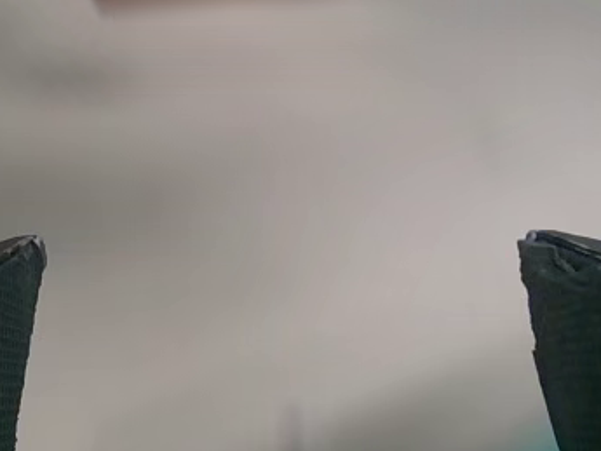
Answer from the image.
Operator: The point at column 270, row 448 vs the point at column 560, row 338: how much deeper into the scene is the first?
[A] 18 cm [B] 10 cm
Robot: [B] 10 cm
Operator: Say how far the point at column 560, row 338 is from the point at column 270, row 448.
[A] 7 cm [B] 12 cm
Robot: [B] 12 cm
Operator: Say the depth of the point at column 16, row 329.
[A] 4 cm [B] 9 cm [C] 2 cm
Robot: [B] 9 cm
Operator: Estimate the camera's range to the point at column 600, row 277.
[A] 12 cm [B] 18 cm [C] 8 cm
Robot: [C] 8 cm
